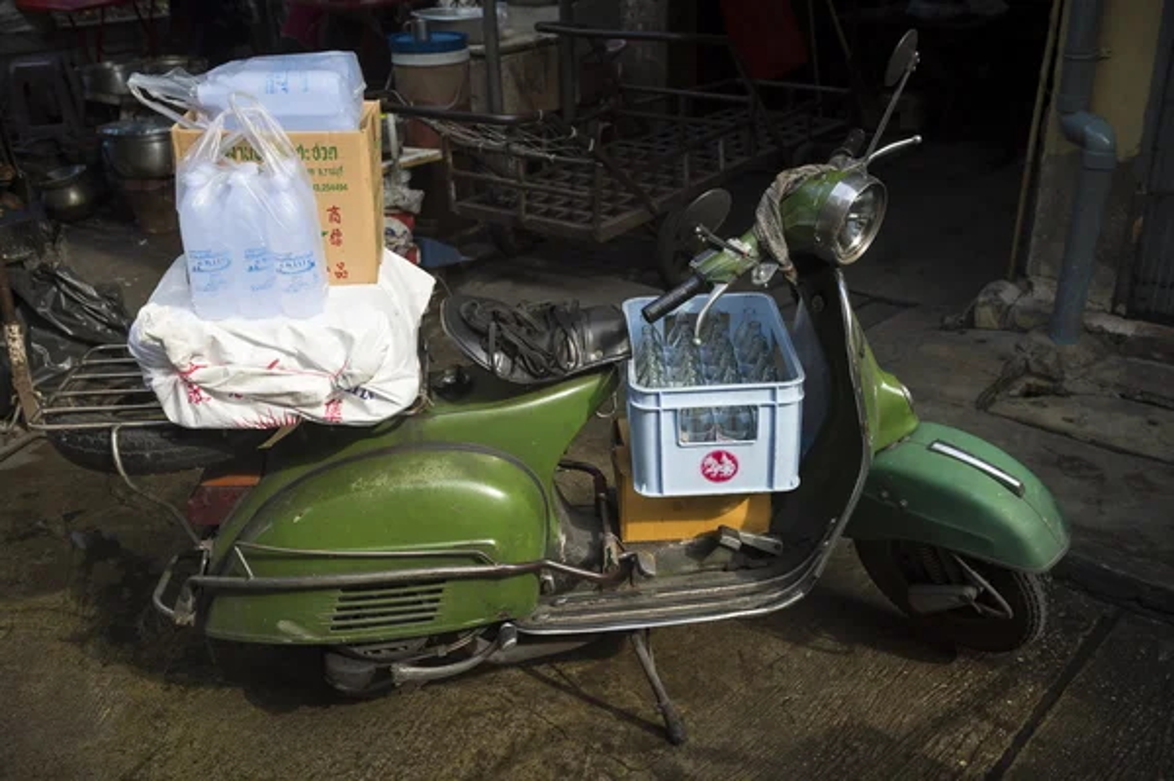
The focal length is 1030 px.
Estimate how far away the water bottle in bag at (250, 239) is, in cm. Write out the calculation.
Opposite edges: (238, 164), (259, 318)
Physical size ≈ 33.8 cm
Size in the image = √((259 - 238)² + (318 - 164)²) = 155 px
Depth = focal length · physical size / size in the image = 1030 · 33.8 / 155 = 224.6 cm
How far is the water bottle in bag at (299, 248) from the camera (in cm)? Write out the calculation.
Opposite edges: (286, 160), (307, 317)
Physical size ≈ 34.7 cm
Size in the image = √((307 - 286)² + (317 - 160)²) = 158 px
Depth = focal length · physical size / size in the image = 1030 · 34.7 / 158 = 226.2 cm
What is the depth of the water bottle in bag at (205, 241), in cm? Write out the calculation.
Opposite edges: (199, 162), (219, 318)
Physical size ≈ 34.0 cm
Size in the image = √((219 - 199)² + (318 - 162)²) = 157 px
Depth = focal length · physical size / size in the image = 1030 · 34.0 / 157 = 223.1 cm
